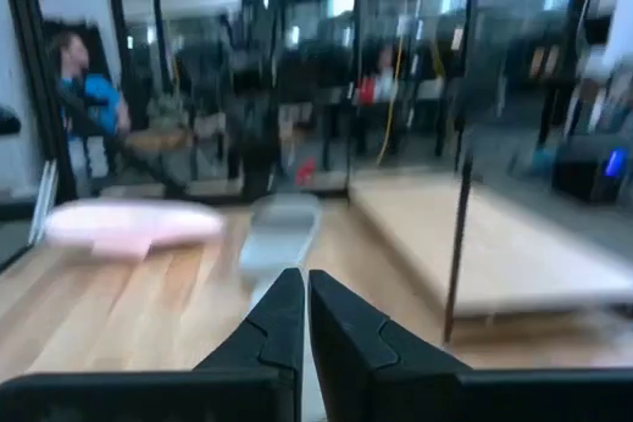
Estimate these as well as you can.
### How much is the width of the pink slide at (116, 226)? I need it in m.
0.09 m

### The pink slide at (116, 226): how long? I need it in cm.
24 cm

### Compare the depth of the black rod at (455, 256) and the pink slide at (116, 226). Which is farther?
the pink slide

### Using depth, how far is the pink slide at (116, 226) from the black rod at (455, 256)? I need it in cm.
42 cm

